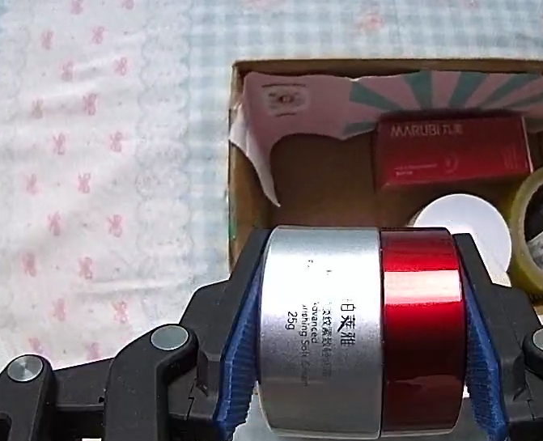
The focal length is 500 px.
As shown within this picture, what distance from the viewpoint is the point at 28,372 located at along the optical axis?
0.08 meters

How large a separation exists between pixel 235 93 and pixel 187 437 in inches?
8.12

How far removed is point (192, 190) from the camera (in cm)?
34.9

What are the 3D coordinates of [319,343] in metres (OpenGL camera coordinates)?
(0.008, -0.023, -0.091)

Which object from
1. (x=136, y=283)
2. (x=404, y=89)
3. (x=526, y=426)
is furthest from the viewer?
(x=136, y=283)

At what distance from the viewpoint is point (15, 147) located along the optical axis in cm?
35.8

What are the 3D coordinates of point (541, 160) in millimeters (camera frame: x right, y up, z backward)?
(205, 40, -338)

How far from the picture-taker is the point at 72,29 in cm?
37.0

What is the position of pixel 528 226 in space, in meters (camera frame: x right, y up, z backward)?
(0.169, -0.009, -0.302)

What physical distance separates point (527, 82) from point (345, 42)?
0.15 m

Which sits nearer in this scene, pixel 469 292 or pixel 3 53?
pixel 469 292

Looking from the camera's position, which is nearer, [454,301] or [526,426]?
[526,426]

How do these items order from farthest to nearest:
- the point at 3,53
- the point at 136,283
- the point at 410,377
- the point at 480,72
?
the point at 3,53, the point at 136,283, the point at 480,72, the point at 410,377

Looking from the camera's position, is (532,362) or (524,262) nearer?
(532,362)

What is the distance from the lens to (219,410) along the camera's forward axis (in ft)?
0.25

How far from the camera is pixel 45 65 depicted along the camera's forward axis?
36.7 centimetres

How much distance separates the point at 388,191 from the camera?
0.33 metres

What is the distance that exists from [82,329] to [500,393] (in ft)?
1.05

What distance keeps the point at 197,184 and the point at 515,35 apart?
282mm

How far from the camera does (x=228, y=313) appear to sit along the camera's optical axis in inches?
3.63

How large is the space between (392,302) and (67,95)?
13.53 inches

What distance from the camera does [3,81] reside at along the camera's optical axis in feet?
1.20

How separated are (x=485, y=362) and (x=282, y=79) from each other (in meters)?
0.22
